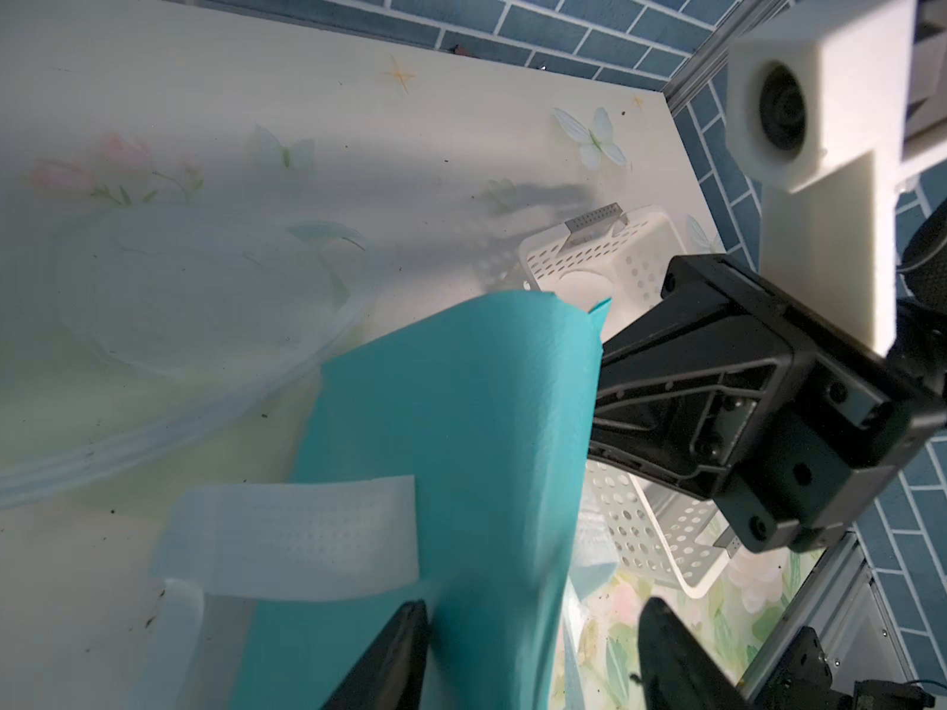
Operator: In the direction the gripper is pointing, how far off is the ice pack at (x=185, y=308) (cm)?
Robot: 18.5 cm
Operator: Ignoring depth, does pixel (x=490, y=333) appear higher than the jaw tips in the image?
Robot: Yes
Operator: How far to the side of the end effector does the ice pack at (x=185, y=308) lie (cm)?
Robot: Left 22.2 cm
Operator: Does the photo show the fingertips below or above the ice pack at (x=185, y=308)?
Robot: Below
